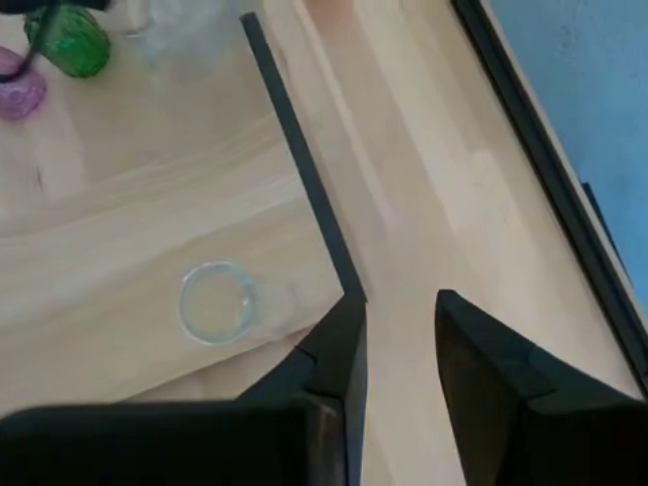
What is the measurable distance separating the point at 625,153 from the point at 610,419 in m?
1.526

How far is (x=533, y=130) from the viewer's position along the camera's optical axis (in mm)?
424

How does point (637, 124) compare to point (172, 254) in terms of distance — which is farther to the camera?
point (637, 124)

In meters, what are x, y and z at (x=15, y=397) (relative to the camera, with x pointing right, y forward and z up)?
(-0.270, 0.398, -0.136)

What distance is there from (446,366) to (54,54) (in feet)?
1.725

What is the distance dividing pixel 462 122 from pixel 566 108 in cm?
108.3

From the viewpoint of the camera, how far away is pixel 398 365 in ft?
1.344

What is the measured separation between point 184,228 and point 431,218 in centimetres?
23.6

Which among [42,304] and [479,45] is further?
[479,45]

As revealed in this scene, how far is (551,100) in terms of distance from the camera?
4.280ft

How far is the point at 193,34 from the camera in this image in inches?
19.41

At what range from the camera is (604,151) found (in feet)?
4.137

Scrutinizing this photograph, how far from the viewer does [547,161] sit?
41.7cm

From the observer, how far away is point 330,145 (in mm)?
454

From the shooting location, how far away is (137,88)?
0.489 m

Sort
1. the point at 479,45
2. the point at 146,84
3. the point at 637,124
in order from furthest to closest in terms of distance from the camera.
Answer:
the point at 637,124 > the point at 146,84 > the point at 479,45

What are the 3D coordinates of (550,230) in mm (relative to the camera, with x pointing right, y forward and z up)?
(223, 416, 13)

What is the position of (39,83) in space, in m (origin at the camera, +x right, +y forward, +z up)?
(-0.308, 0.491, 0.174)

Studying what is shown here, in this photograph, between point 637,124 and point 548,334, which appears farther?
point 637,124

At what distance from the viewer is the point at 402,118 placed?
45.1cm

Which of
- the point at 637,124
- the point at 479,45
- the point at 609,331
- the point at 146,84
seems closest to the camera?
the point at 609,331

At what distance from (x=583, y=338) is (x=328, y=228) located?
0.972 ft

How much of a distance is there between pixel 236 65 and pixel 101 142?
167 mm
